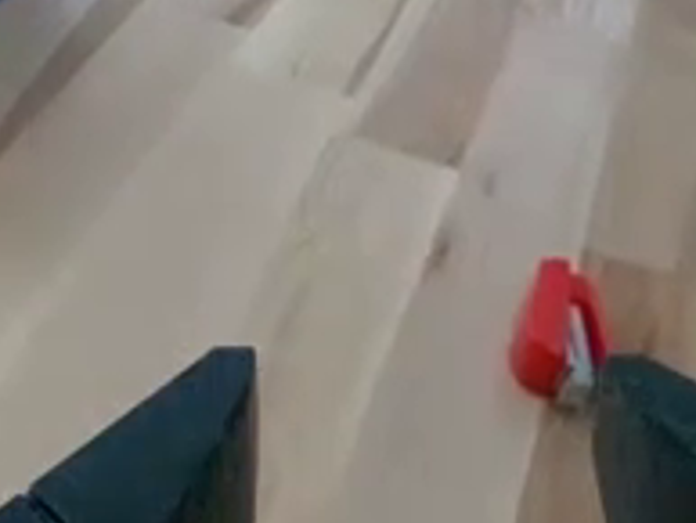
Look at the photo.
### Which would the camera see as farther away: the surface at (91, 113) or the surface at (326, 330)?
the surface at (91, 113)

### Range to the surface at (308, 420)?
about 31.1 cm

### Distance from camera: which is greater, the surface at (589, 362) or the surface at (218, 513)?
the surface at (589, 362)

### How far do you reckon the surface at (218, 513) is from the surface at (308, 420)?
about 22.8 cm

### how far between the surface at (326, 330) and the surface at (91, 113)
about 12.0 cm

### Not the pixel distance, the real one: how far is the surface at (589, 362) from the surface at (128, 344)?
about 12.8 cm

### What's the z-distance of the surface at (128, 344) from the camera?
about 32.1 cm

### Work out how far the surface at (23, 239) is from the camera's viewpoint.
about 34.4 cm

